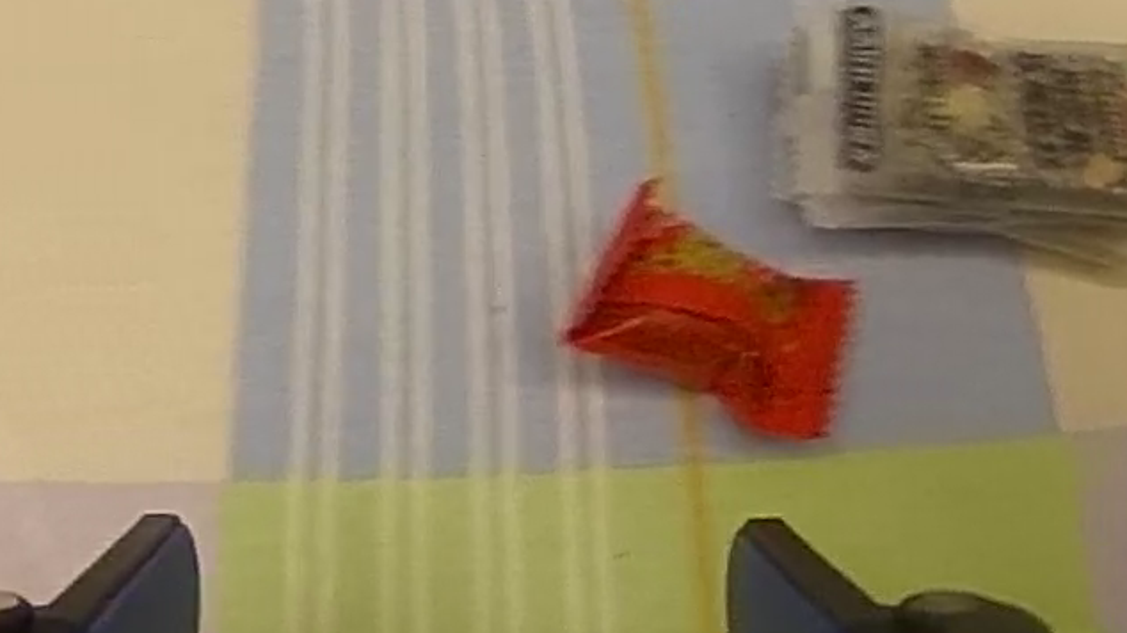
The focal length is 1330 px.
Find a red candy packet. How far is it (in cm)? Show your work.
Location: (672, 303)
Endpoints: (691, 391), (755, 259)
Span in pixels = √((755 - 691)² + (391 - 259)²) = 147 px
True span ≈ 2.4 cm
Distance from the camera = focal length × true span / span in pixels = 1330 × 2.4 / 147 = 21.7 cm
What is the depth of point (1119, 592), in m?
0.210
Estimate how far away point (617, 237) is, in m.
0.221
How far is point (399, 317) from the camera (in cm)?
22.7
